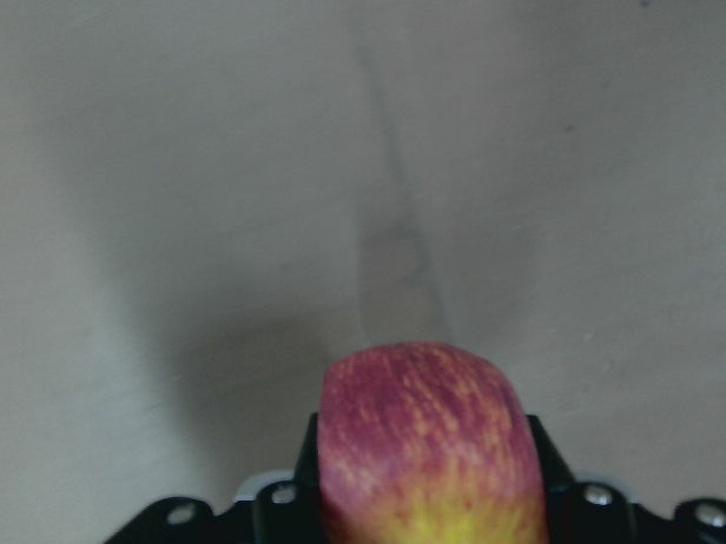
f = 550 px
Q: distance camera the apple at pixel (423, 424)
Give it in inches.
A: 4.5
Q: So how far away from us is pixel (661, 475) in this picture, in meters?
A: 0.210
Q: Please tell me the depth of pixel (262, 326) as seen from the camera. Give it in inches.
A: 8.0
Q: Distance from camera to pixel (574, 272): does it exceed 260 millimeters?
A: No.
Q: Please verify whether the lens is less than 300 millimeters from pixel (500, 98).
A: Yes.
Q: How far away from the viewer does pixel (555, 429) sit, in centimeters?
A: 20.7
